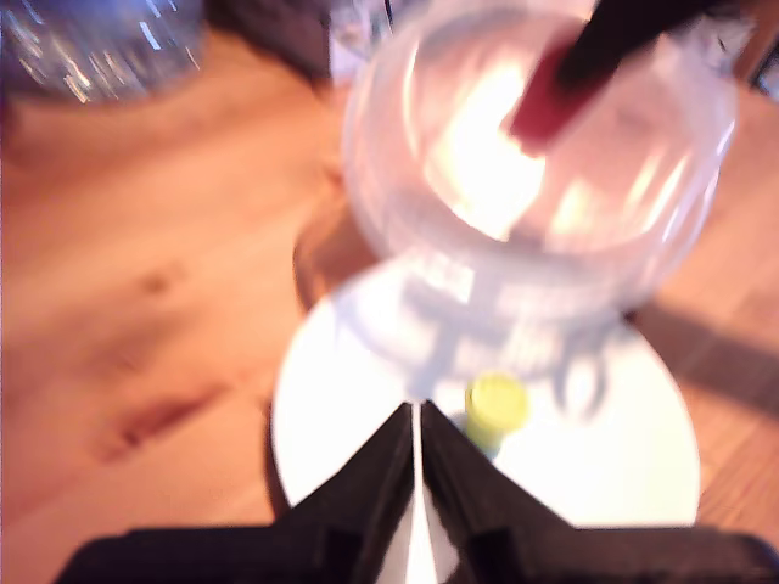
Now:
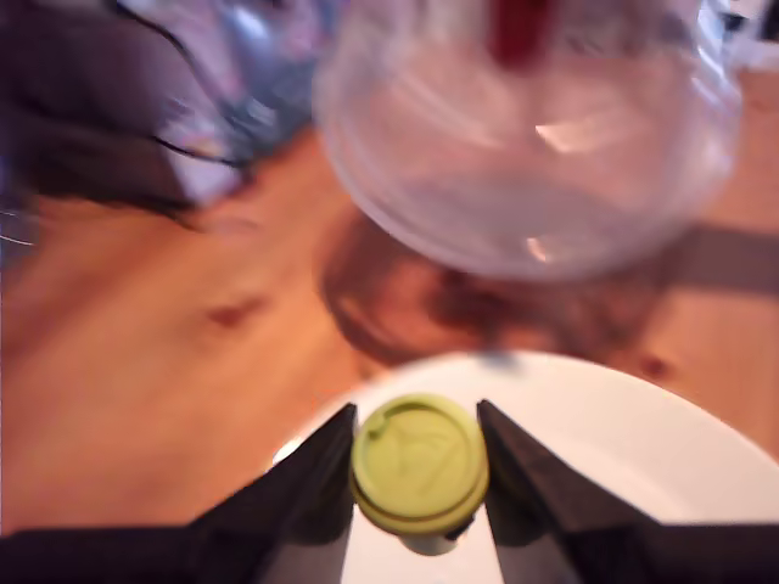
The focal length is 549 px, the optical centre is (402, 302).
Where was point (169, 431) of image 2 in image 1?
[283, 247]
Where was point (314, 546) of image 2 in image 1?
on the gripper
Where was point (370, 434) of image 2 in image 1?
moved
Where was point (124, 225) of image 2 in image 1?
[269, 80]
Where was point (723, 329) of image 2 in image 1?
[687, 313]
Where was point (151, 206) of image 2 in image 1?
[292, 71]
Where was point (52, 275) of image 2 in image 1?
[209, 102]
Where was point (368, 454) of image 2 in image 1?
moved
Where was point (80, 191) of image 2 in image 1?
[237, 37]
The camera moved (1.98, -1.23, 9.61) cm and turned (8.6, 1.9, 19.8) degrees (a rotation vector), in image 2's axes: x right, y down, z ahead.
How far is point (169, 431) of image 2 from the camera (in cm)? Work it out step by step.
Same point in image 1: (283, 247)
Lens distortion: small
Corrected for the turn = (283, 247) rotated by (-8.6, -1.9, -19.8) degrees = (266, 375)
Disparity in x = 266 − 169 = 97 px
Pixels from centre = 266 − 402 = -136 px
Depth = (focal length × move right − pixels from centre × move ahead) ÷ disparity = (549 × 1.98 − (-136) × 9.61) ÷ 97 = (1087.02 − (-1306.96)) ÷ 97 = 2393.98 ÷ 97 = 24.7 cm
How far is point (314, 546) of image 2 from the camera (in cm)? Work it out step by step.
Same point in image 1: it moves with the camera, so can't triangulate
Depth ≈ 9.3 cm
